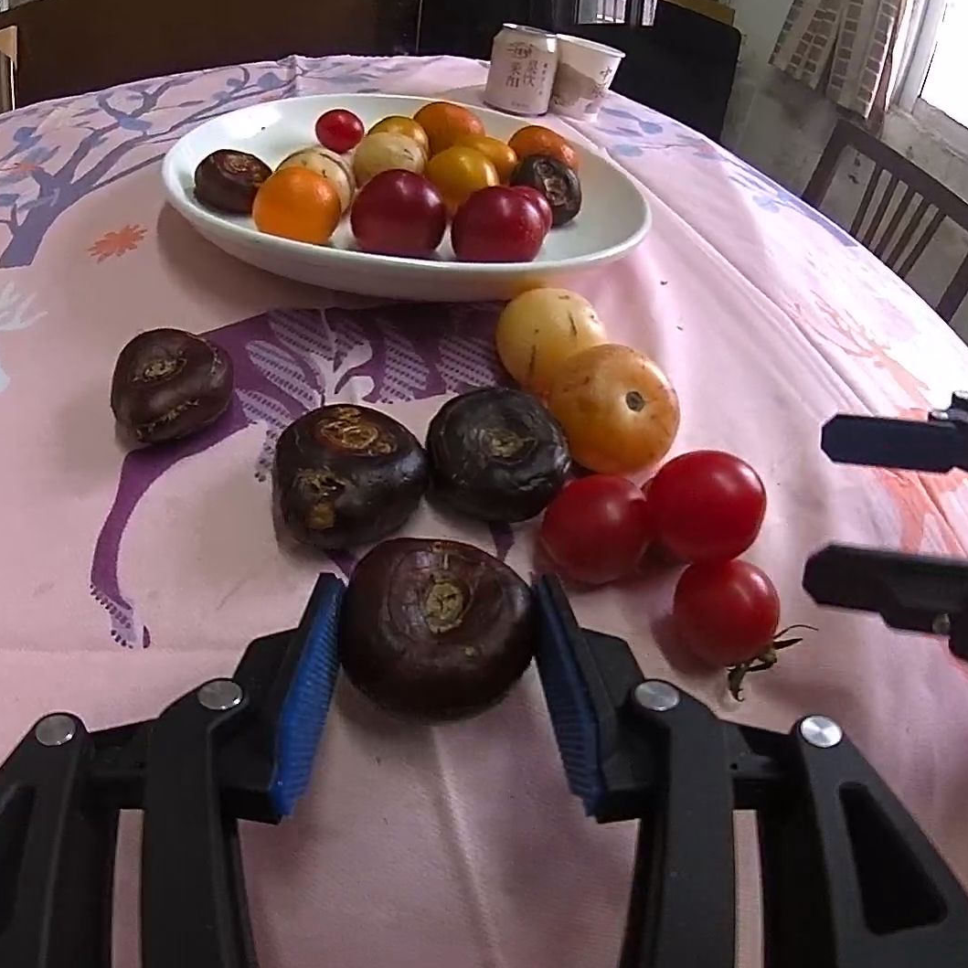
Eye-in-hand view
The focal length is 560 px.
**Question:** To reach the red cherry tomato @ x=706, y=503, which is stationary, would the white plate @ x=614, y=218 move closer to the camera or farther from the camera?
**Answer:** Closer.

**Question:** Would a robot that picked up the pale yellow fruit @ x=547, y=325 and carried it to the dark purple wrinkled round fruit @ x=436, y=631 need to move it farther from the camera or closer to the camera?
**Answer:** Closer.

**Question:** Relative position in the image: is the red cherry tomato @ x=706, y=503 right or left of the dark purple wrinkled round fruit @ x=436, y=631?
**Answer:** Right.

**Question:** The white plate @ x=614, y=218 stays where it is. Does the dark purple wrinkled round fruit @ x=436, y=631 need to move up or down in the image to get there?
**Answer:** Up.

**Question:** Imagine someone sliding the pale yellow fruit @ x=547, y=325 over to the red cherry tomato @ x=706, y=503. Right or left, in the image?
**Answer:** Right.

**Question:** Judging by the image, which way, down or up, should the pale yellow fruit @ x=547, y=325 go to reach the red cherry tomato @ x=706, y=503?
**Answer:** Down.

**Question:** In terms of width, is the dark purple wrinkled round fruit @ x=436, y=631 smaller than 6 centimetres?
**Answer:** Yep.

**Question:** When the dark purple wrinkled round fruit @ x=436, y=631 is moved to the white plate @ x=614, y=218, does it go right or left in the photo?
**Answer:** Right.

